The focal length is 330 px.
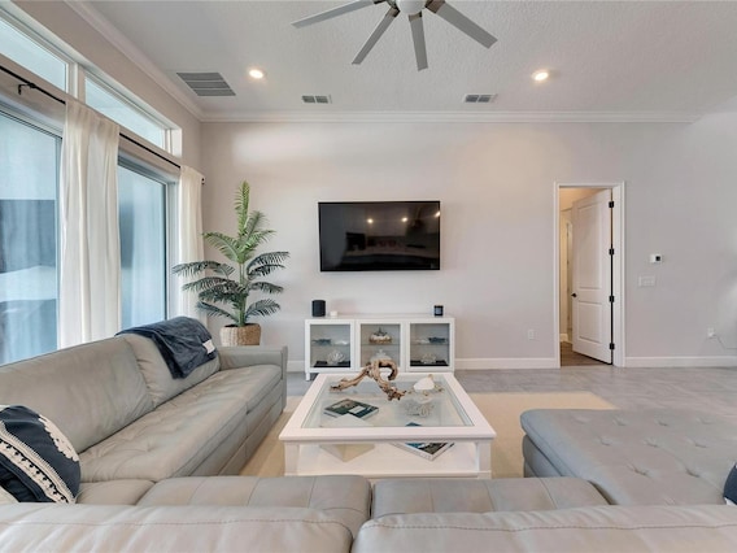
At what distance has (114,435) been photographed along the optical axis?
1.62 metres

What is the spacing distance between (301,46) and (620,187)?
3.83 meters

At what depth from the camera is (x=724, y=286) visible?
12.3 ft

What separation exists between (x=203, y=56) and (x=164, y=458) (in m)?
3.08

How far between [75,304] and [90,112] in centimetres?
129

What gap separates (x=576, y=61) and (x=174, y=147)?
157 inches

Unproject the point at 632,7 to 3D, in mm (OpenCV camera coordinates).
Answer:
(1856, -1886, 2224)

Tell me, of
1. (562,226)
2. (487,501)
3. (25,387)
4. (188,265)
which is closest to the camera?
(487,501)

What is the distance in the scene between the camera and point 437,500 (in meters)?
1.01

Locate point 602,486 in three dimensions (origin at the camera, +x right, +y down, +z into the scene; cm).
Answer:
(82, 73, 111)

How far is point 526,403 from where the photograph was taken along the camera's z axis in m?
2.87

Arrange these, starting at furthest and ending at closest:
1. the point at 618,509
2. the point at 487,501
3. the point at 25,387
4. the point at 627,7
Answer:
the point at 627,7, the point at 25,387, the point at 487,501, the point at 618,509

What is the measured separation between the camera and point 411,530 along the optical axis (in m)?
0.56

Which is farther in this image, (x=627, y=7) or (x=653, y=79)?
(x=653, y=79)

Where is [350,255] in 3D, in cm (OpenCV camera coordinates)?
(-19, -25, 389)

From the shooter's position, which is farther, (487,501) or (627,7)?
(627,7)

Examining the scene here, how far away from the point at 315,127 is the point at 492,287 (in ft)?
9.31

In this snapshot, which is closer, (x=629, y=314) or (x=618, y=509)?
(x=618, y=509)

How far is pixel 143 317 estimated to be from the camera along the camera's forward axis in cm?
327

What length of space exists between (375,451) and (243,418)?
0.79m

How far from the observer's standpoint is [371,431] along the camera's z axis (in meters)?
1.61

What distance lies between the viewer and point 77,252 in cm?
223

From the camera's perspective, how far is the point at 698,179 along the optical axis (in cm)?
377
